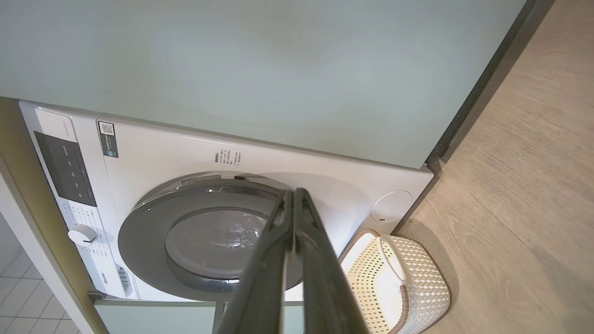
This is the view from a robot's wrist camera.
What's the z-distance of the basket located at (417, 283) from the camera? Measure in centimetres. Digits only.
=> 43.5
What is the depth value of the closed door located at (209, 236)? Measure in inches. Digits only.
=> 21.7
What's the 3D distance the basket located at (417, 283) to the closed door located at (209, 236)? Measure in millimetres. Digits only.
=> 471
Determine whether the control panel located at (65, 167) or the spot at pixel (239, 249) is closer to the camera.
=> control panel located at (65, 167)
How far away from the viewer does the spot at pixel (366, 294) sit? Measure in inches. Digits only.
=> 26.3
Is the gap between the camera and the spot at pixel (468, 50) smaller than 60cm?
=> yes
